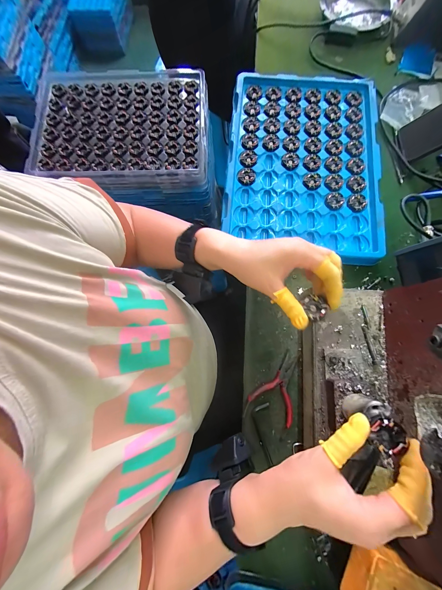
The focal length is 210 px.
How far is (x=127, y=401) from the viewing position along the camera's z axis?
0.212 meters

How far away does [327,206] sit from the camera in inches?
15.17

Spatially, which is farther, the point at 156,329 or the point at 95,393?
the point at 156,329

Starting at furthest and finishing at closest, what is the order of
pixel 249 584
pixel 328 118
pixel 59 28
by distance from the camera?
pixel 59 28, pixel 328 118, pixel 249 584

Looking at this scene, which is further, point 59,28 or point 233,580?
point 59,28

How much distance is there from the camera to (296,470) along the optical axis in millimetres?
204

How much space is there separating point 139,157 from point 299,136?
330 mm

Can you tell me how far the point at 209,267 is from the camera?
0.953ft

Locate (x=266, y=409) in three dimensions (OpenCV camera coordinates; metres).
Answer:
(0.070, 0.174, 0.326)

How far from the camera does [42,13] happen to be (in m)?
1.443

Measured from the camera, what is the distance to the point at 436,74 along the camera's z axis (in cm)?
46.0

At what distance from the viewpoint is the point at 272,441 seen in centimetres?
31.3

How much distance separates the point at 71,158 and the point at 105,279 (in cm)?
42.2

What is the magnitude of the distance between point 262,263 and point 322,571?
410mm

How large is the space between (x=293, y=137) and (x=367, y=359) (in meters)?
0.412

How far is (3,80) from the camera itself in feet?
3.928

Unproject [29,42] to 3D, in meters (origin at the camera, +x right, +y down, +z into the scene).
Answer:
(-1.171, -1.546, 1.314)

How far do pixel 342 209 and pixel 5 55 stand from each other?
76.83 inches

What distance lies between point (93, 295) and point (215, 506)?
261 millimetres

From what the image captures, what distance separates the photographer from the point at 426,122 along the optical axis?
396 millimetres

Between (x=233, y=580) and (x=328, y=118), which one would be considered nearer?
(x=233, y=580)

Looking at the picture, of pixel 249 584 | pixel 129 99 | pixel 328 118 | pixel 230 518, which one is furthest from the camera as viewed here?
pixel 129 99

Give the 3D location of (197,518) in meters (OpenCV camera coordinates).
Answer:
(-0.028, 0.260, 0.250)
